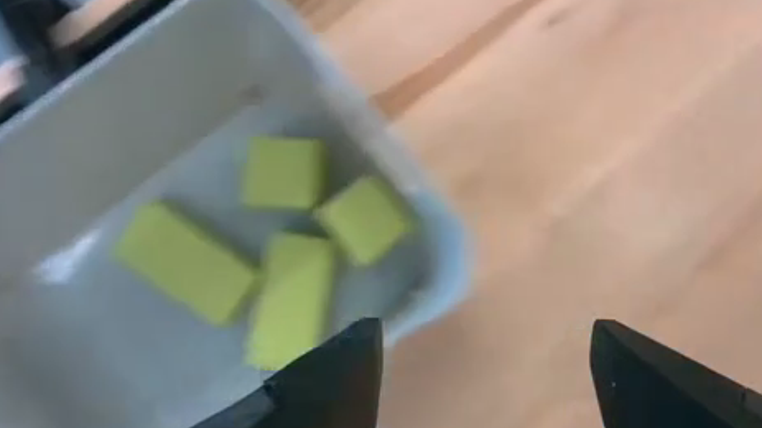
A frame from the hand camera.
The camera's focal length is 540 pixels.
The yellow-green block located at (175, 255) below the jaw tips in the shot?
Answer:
no
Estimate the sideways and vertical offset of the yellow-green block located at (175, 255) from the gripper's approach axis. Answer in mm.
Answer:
left 132 millimeters / down 26 millimeters
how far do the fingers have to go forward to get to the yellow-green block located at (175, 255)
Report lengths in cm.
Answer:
about 12.4 centimeters
